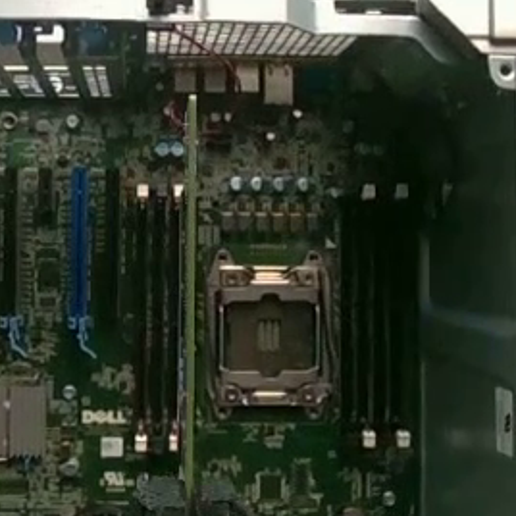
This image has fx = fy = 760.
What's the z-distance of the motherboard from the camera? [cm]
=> 46.7 cm.
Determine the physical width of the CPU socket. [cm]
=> 7.3 cm.
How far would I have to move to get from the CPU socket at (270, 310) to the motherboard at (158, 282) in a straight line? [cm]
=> 7.1 cm.
